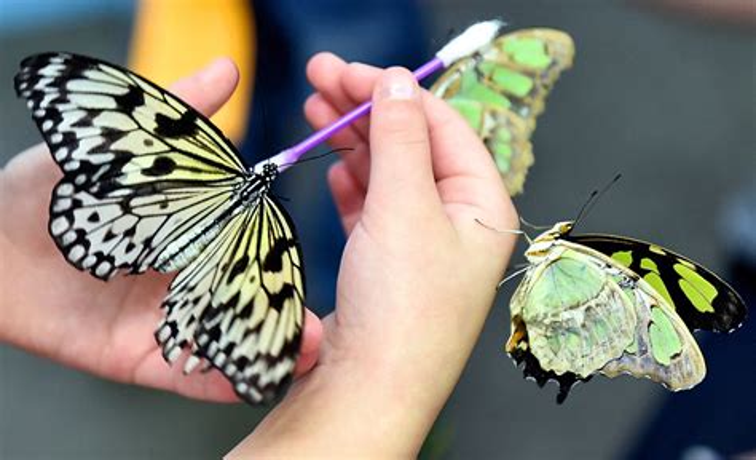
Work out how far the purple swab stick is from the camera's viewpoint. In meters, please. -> 0.352m
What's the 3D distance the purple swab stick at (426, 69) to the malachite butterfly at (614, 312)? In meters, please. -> 0.086m
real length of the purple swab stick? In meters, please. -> 0.075m
